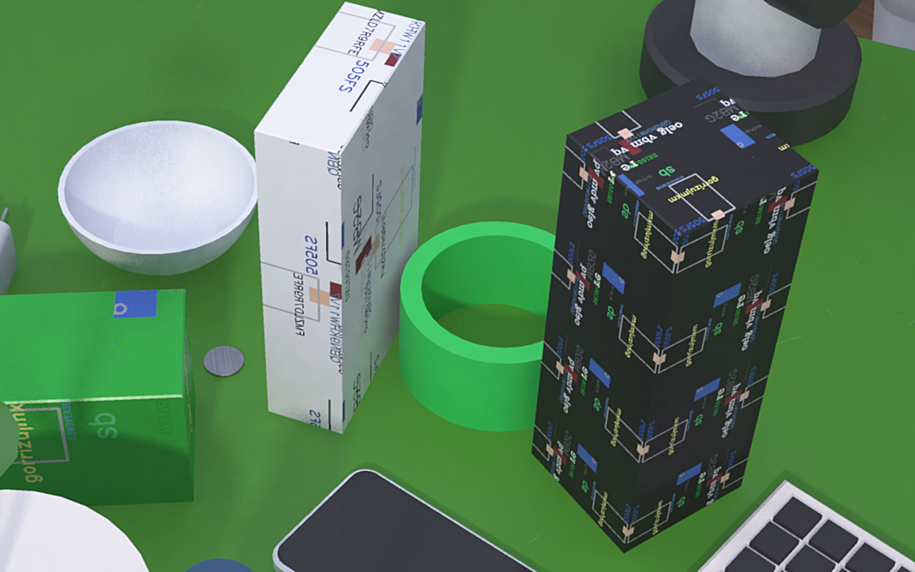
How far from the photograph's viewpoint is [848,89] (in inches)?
39.15

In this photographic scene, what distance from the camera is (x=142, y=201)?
94.0 centimetres

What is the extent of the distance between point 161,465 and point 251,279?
0.496 feet

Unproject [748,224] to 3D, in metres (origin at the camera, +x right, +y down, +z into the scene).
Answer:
(0.112, -0.024, 0.680)

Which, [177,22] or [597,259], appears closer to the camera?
[597,259]

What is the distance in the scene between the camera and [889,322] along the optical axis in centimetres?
90.6

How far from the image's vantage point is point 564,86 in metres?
1.03

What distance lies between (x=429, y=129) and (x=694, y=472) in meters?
0.30

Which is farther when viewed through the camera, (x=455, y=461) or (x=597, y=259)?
(x=455, y=461)

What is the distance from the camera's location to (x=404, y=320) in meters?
0.84

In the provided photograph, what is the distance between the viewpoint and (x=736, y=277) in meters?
0.70

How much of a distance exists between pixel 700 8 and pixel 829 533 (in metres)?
0.34

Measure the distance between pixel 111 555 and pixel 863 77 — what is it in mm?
589

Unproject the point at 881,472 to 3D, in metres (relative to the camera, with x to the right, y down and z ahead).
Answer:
(0.200, 0.088, 0.835)

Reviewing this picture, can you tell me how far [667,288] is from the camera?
678 millimetres

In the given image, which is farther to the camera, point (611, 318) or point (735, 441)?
point (735, 441)

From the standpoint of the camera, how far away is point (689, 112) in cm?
70.8

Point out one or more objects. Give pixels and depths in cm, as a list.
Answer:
- box [339, 211]: 73.7 cm
- coin [224, 362]: 86.5 cm
